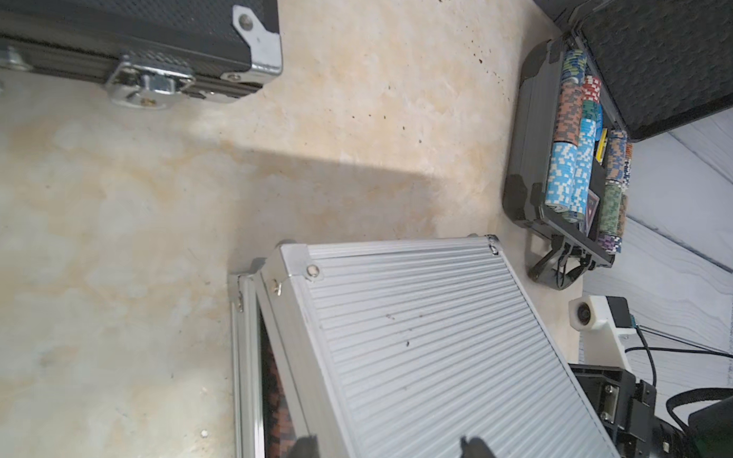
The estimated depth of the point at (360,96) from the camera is 27.2cm.
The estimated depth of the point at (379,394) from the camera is 15.5cm.
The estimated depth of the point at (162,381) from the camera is 18.9cm.
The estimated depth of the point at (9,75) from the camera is 14.6cm.
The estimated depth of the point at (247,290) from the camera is 20.6cm.
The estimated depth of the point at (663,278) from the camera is 60.6cm.
